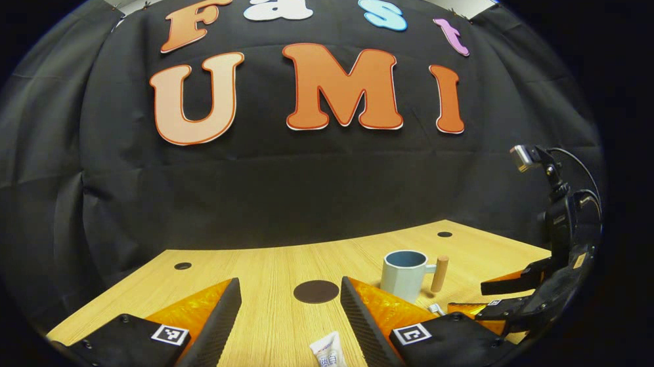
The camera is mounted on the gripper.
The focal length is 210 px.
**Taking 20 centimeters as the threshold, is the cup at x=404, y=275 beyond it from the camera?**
yes

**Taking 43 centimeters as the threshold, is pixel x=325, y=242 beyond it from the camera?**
yes

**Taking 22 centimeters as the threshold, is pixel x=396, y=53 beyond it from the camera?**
yes

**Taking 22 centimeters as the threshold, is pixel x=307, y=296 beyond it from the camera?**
yes

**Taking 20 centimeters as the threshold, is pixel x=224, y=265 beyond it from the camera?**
yes

